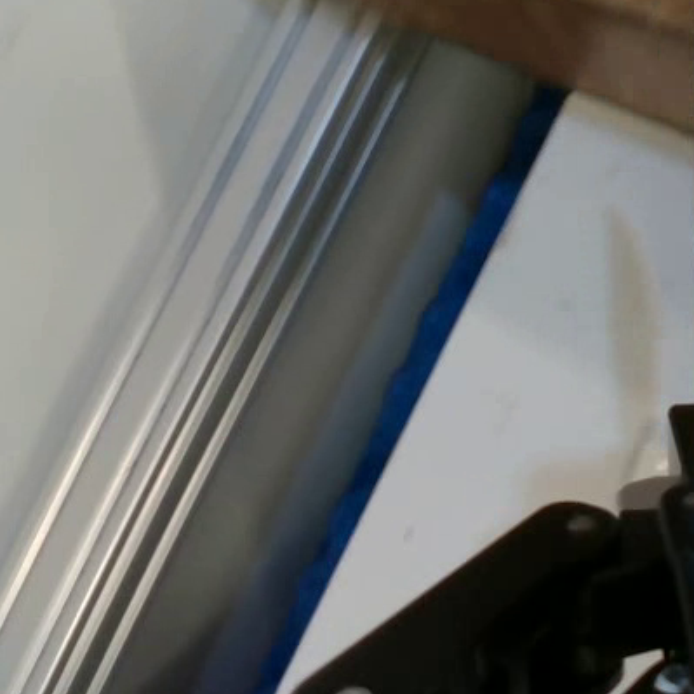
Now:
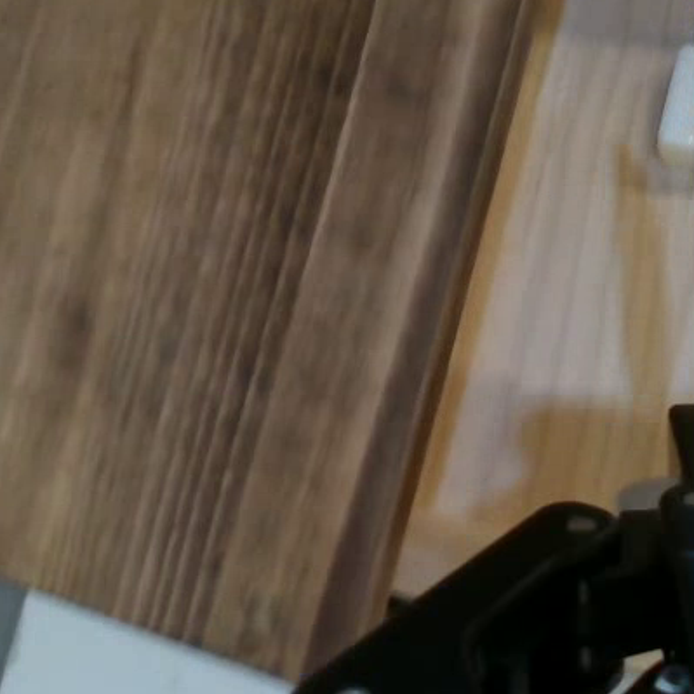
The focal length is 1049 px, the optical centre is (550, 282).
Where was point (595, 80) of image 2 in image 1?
out of view
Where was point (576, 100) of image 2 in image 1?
out of view
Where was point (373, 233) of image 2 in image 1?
out of view
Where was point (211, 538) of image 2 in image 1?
out of view
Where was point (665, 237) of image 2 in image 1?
out of view
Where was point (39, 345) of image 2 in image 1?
out of view
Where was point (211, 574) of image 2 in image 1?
out of view
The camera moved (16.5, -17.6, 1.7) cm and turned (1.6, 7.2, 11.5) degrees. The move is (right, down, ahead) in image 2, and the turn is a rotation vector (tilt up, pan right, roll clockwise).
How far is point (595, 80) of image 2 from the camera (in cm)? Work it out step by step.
Match in image 1: out of view, so can't triangulate
Depth by eye ≈ 43.8 cm
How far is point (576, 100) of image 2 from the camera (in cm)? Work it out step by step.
Match in image 1: out of view, so can't triangulate
Depth by eye ≈ 43.9 cm
